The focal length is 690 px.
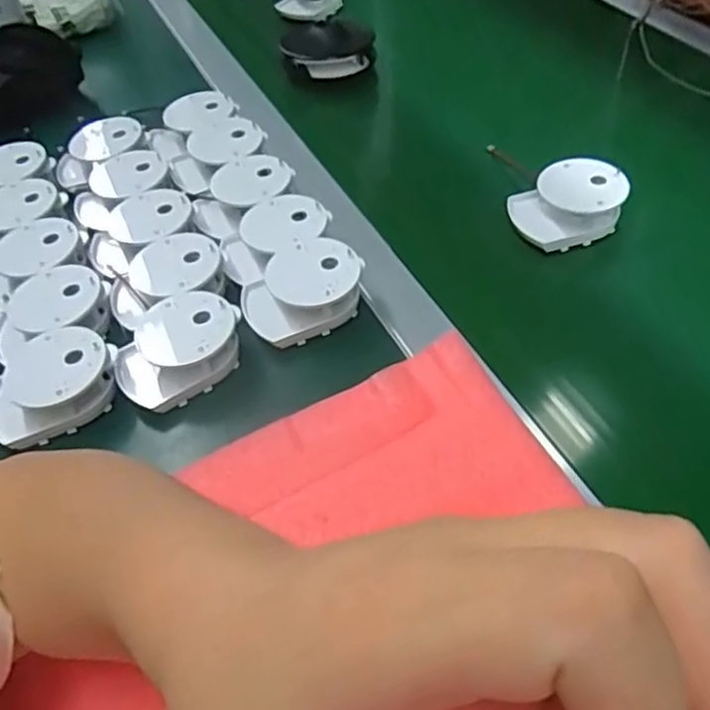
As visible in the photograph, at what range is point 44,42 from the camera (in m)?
0.677

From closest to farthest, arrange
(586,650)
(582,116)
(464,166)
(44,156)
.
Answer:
(586,650)
(44,156)
(582,116)
(464,166)

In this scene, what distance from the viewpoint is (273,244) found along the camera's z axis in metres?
0.485

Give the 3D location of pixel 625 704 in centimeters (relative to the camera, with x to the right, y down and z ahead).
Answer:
(3.6, 4.7, 9.2)

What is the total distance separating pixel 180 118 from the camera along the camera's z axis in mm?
623

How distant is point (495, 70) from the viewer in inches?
38.11

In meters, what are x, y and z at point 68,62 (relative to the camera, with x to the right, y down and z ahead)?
(-0.283, -0.289, 0.680)

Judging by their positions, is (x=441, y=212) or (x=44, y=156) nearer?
(x=44, y=156)

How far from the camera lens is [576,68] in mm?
918

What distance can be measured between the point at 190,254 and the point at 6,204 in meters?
0.185

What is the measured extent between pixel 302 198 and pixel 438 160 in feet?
1.985

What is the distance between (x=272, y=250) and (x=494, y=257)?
2.183 feet

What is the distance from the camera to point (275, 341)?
451mm

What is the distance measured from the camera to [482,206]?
105.5 cm

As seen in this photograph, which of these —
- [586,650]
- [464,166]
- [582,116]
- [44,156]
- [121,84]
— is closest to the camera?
[586,650]

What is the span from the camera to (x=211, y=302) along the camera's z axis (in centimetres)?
44.8

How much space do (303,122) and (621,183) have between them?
1.206ft

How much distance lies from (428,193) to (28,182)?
663 millimetres

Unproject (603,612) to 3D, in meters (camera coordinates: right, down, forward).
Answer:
(0.033, 0.035, 0.093)

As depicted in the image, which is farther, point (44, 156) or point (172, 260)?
point (44, 156)

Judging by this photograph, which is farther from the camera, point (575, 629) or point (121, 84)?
point (121, 84)

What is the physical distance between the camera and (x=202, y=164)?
22.61 inches

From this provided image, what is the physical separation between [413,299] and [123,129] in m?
0.314
